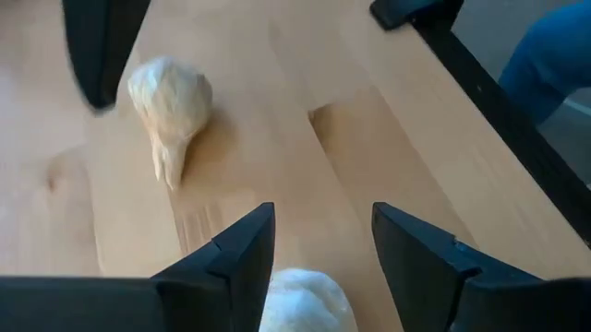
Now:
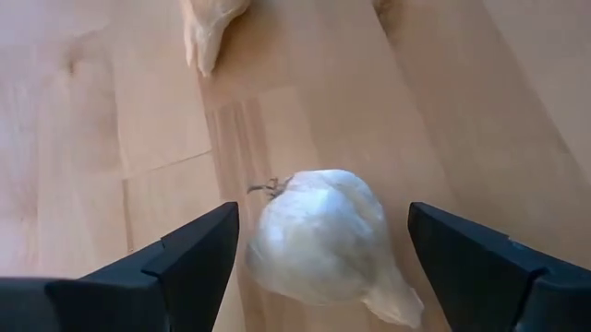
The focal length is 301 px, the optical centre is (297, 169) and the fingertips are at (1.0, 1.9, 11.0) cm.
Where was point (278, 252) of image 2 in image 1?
out of view
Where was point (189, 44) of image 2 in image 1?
[157, 163]
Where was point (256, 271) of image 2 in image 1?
out of view
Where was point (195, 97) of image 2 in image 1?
[165, 207]
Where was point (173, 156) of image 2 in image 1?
[147, 262]
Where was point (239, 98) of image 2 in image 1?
[203, 204]
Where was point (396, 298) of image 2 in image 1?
out of view
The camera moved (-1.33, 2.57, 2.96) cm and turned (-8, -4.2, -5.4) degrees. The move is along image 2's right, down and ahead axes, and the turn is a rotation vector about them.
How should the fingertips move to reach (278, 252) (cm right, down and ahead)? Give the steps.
In image 1: out of view, so can't triangulate
Depth by eye ≈ 9.1 cm
Right of the camera = (x − centre x) × depth ÷ focal length = (278 − 297) × 9.1 ÷ 301 = -0.6 cm
Down from the camera = (y − centre y) × depth ÷ focal length = (252 − 169) × 9.1 ÷ 301 = 2.5 cm
Offset = (right, down, depth) − fingertips = (-0.6, 2.5, 9.1) − (1.0, 1.9, 11.0) = (-1.6, 0.6, -1.9) cm
Between the fingers? yes
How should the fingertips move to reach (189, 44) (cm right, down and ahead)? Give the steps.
In image 1: (157, 163)
Lens distortion: small
Without the rotation = (157, 163) rotated by (8, 4.2, 5.4) degrees = (184, 109)
Parallax in y = 109 − 44 = 65 px
Pixels from centre = 109 − 169 = -60 px
Depth = (focal length × move down − pixels from centre × move ahead) ÷ parallax = (301 × 2.57 − (-60) × 2.96) ÷ 65 = (773.57 − (-177.6)) ÷ 65 = 951.17 ÷ 65 = 14.6 cm
Right of the camera = (x − centre x) × depth ÷ focal length = (189 − 297) × 14.6 ÷ 301 = -5.2 cm
Down from the camera = (y − centre y) × depth ÷ focal length = (44 − 169) × 14.6 ÷ 301 = -6.1 cm
Offset = (right, down, depth) − fingertips = (-5.2, -6.1, 14.6) − (1.0, 1.9, 11.0) = (-6.2, -8.0, 3.6) cm
Between the fingers? no
